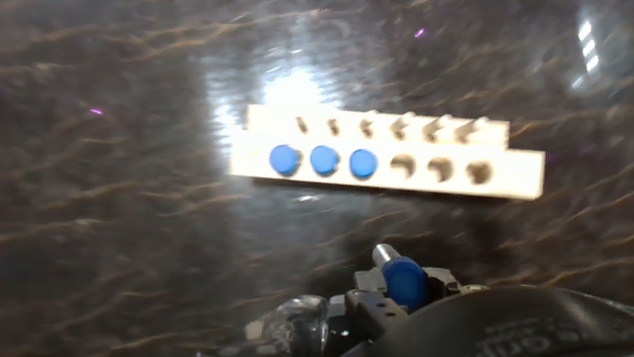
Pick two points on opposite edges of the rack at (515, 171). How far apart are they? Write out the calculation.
Physical span ≈ 23.4 cm
Edge pixels: (236, 137), (543, 161)
Apparent span = √((543 − 236)² + (161 − 137)²) = 308 px
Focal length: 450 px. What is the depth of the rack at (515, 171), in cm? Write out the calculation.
Distance = focal length × physical span / apparent span = 450 × 23.4 / 308 = 34.2 cm
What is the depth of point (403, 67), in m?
0.424
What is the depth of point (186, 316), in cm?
42.8
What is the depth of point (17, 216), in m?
0.421
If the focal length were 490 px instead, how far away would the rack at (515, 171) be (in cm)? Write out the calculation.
Distance = focal length × physical span / apparent span = 490 × 23.4 / 308 = 37.2 cm
